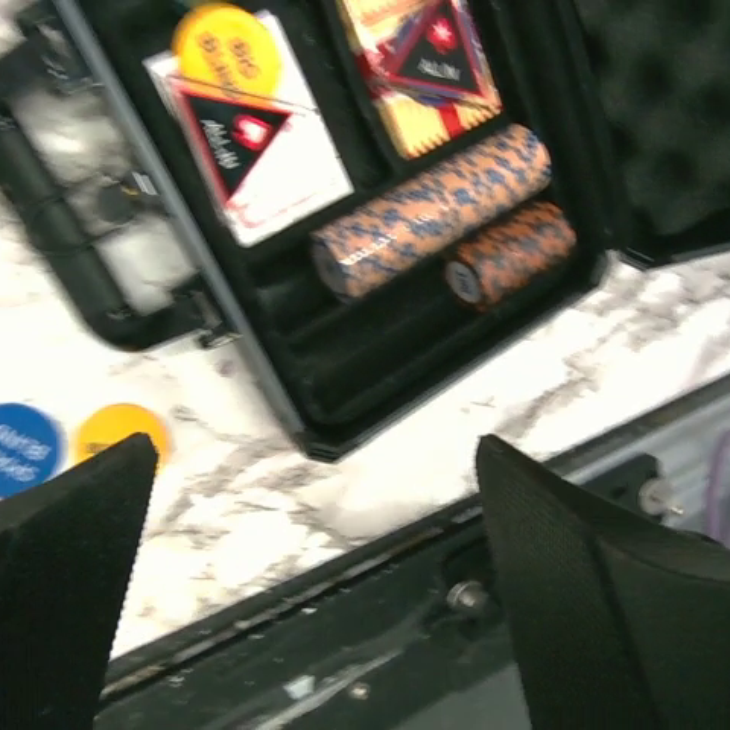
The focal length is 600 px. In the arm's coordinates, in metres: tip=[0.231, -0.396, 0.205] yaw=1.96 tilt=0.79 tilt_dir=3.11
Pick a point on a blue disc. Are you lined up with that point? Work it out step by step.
Blue disc: pixel (9, 444)
Spot straight below the gripper: (195, 353)
Offset right in the image ≈ -0.092 m
Offset up in the image ≈ -0.041 m
Image right, in the arm's axes = (cos(yaw), sin(yaw)) = (cos(1.96), sin(1.96)) = (-0.379, 0.925)
Image up, in the arm's axes = (-sin(yaw), cos(yaw)) = (-0.925, -0.379)
Move = offset right * image right + offset up * image up = -0.092 * (-0.379, 0.925) + (-0.041) * (-0.925, -0.379) = (0.073, -0.070) m
New position = tip + move = (0.231, -0.396) + (0.073, -0.070) = (0.304, -0.466) m
Distance to move = sqrt(0.073^2 + (-0.070)^2) = 0.101 m
Lined up (within 0.02 m)? 0.101 >= 0.02, so no
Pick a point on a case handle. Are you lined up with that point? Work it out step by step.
Case handle: pixel (57, 234)
Spot straight below the gripper: (195, 353)
Offset right in the image ≈ -0.063 m
Offset up in the image ≈ 0.060 m
Image right, in the arm's axes = (cos(yaw), sin(yaw)) = (cos(1.96), sin(1.96)) = (-0.379, 0.925)
Image up, in the arm's axes = (-sin(yaw), cos(yaw)) = (-0.925, -0.379)
Move = offset right * image right + offset up * image up = -0.063 * (-0.379, 0.925) + 0.060 * (-0.925, -0.379) = (-0.032, -0.081) m
New position = tip + move = (0.231, -0.396) + (-0.032, -0.081) = (0.199, -0.477) m
Distance to move = sqrt((-0.032)^2 + (-0.081)^2) = 0.087 m
Lined up (within 0.02 m)? 0.087 >= 0.02, so no
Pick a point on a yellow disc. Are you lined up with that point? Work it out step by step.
Yellow disc: pixel (225, 52)
Spot straight below the gripper: (195, 353)
Offset right in the image ≈ 0.013 m
Offset up in the image ≈ 0.143 m
Image right, in the arm's axes = (cos(yaw), sin(yaw)) = (cos(1.96), sin(1.96)) = (-0.379, 0.925)
Image up, in the arm's axes = (-sin(yaw), cos(yaw)) = (-0.925, -0.379)
Move = offset right * image right + offset up * image up = 0.013 * (-0.379, 0.925) + 0.143 * (-0.925, -0.379) = (-0.137, -0.042) m
New position = tip + move = (0.231, -0.396) + (-0.137, -0.042) = (0.094, -0.438) m
Distance to move = sqrt((-0.137)^2 + (-0.042)^2) = 0.143 m
Lined up (within 0.02 m)? 0.143 >= 0.02, so no
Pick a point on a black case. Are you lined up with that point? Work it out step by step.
Black case: pixel (676, 113)
Spot straight below the gripper: (195, 353)
Offset right in the image ≈ 0.243 m
Offset up in the image ≈ 0.128 m
Image right, in the arm's axes = (cos(yaw), sin(yaw)) = (cos(1.96), sin(1.96)) = (-0.379, 0.925)
Image up, in the arm's axes = (-sin(yaw), cos(yaw)) = (-0.925, -0.379)
Move = offset right * image right + offset up * image up = 0.243 * (-0.379, 0.925) + 0.128 * (-0.925, -0.379) = (-0.210, 0.176) m
New position = tip + move = (0.231, -0.396) + (-0.210, 0.176) = (0.021, -0.220) m
Distance to move = sqrt((-0.210)^2 + 0.176^2) = 0.274 m
Lined up (within 0.02 m)? 0.274 >= 0.02, so no
